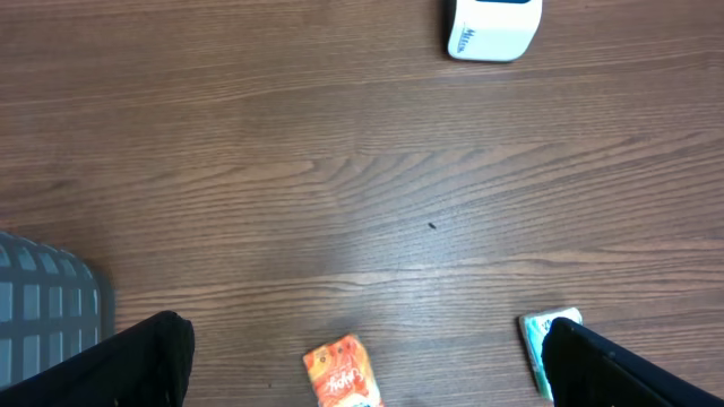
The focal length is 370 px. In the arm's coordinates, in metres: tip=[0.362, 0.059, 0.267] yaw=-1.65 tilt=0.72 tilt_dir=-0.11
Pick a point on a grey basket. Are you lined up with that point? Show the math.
Grey basket: pixel (57, 297)
Spot straight below the gripper: (354, 311)
Offset right in the picture ≈ -0.213 m
Offset up in the picture ≈ 0.009 m
Picture right, in the arm's axes = (cos(yaw), sin(yaw)) = (cos(-1.65), sin(-1.65)) = (-0.079, -0.997)
Picture up, in the arm's axes = (-sin(yaw), cos(yaw)) = (0.997, -0.079)
Move = offset right × picture right + offset up × picture up = -0.213 × (-0.079, -0.997) + 0.009 × (0.997, -0.079) = (0.026, 0.212) m
New position = tip + move = (0.362, 0.059) + (0.026, 0.212) = (0.388, 0.271) m
Distance to move = √(0.026² + 0.212²) = 0.214 m
Lined up (within 0.02 m)? 0.214 ≥ 0.02, so no
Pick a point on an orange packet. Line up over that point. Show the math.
Orange packet: pixel (337, 362)
Spot straight below the gripper: (354, 311)
Offset right in the picture ≈ -0.014 m
Offset up in the picture ≈ -0.042 m
Picture right, in the arm's axes = (cos(yaw), sin(yaw)) = (cos(-1.65), sin(-1.65)) = (-0.079, -0.997)
Picture up, in the arm's axes = (-sin(yaw), cos(yaw)) = (0.997, -0.079)
Move = offset right × picture right + offset up × picture up = -0.014 × (-0.079, -0.997) + (-0.042) × (0.997, -0.079) = (-0.041, 0.017) m
New position = tip + move = (0.362, 0.059) + (-0.041, 0.017) = (0.321, 0.076) m
Distance to move = √((-0.041)² + 0.017²) = 0.044 m
Lined up before the move (within 0.02 m)? 0.044 ≥ 0.02, so no
